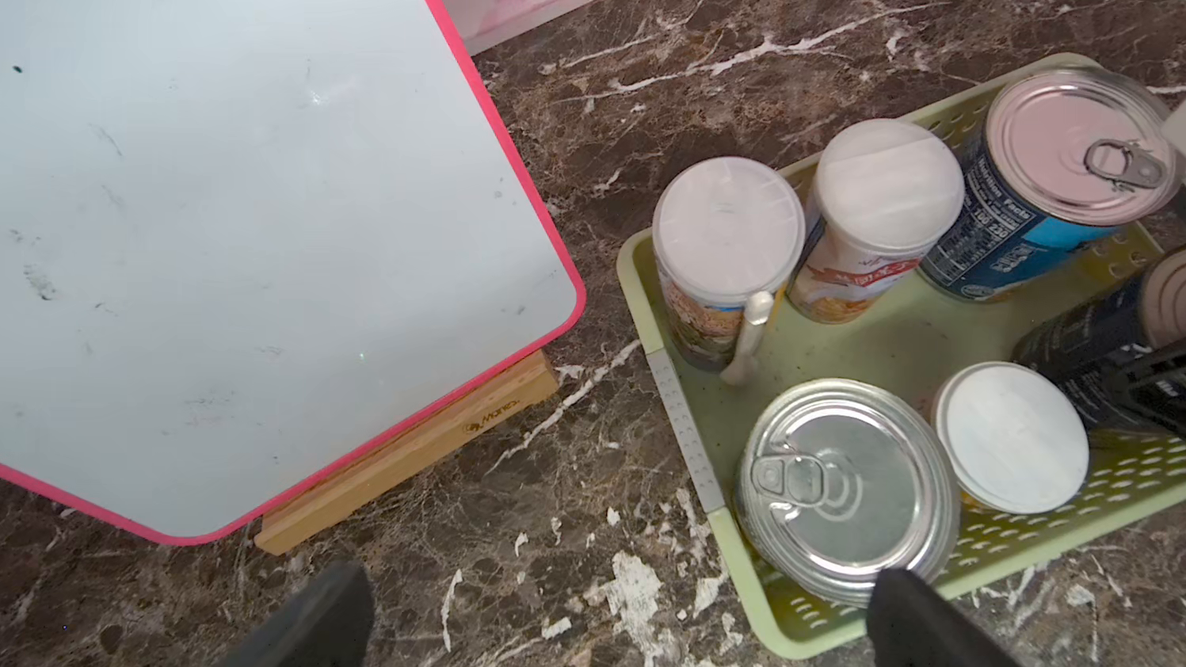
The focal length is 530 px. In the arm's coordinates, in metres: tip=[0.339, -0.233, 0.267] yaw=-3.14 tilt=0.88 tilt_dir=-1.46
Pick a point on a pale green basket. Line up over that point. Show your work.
Pale green basket: pixel (921, 332)
Where the gripper would land: (671, 556)
Gap right in the picture ≈ 0.168 m
Gap up in the picture ≈ 0.125 m
Picture right, in the arm's axes = (cos(yaw), sin(yaw)) = (cos(-3.14), sin(-3.14)) = (-1.000, -0.002)
Picture up, in the arm's axes = (-sin(yaw), cos(yaw)) = (0.002, -1.000)
Move = gap right * picture right + gap up * picture up = 0.168 * (-1.000, -0.002) + 0.125 * (0.002, -1.000) = (-0.168, -0.125) m
Target = tip + move = (0.339, -0.233) + (-0.168, -0.125) = (0.171, -0.358) m
Distance to move = sqrt((-0.168)^2 + (-0.125)^2) = 0.209 m
Lined up before the move (within 0.02 m)? 0.209 >= 0.02, so no
